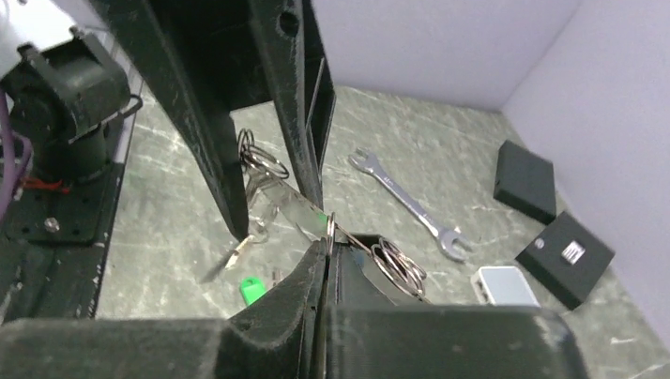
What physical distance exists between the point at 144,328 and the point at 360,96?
73.7cm

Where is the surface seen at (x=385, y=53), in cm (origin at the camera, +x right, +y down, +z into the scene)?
(9.2, -24.7, 74.1)

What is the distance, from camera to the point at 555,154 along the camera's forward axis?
29.89 inches

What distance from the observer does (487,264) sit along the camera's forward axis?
1.801 feet

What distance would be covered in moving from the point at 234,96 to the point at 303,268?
123mm

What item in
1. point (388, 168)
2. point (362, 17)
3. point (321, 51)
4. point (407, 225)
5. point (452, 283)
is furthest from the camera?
point (362, 17)

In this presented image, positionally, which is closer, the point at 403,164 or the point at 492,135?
the point at 403,164

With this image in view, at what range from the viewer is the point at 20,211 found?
39.4 centimetres

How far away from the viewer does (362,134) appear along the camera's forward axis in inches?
26.13

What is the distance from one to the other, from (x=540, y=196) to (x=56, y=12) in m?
0.668

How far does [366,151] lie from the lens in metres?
0.631

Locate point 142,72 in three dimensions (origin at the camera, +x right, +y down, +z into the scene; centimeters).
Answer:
(-7.3, -4.4, 15.7)

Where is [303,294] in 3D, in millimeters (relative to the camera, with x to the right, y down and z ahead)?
(-7, 24, 94)

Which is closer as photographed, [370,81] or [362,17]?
[362,17]

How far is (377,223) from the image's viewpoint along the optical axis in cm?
53.7

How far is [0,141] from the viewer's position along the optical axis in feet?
1.466

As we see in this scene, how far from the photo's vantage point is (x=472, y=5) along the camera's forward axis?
2.307ft

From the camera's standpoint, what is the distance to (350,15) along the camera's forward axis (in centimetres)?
67.6

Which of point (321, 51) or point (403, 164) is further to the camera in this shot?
point (403, 164)

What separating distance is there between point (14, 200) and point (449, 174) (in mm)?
565

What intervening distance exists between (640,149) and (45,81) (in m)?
0.758

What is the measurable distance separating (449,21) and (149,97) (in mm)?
508

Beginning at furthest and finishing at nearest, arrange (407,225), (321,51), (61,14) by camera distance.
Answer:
(407,225)
(61,14)
(321,51)
